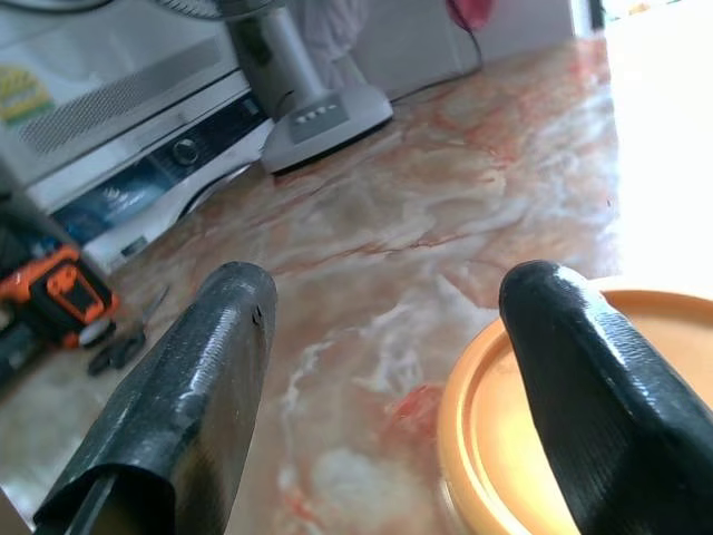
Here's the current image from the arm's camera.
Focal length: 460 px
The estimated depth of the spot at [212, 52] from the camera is 93.4 centimeters.
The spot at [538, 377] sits 8.4 centimeters from the camera.
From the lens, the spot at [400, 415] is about 24.9 centimeters away.
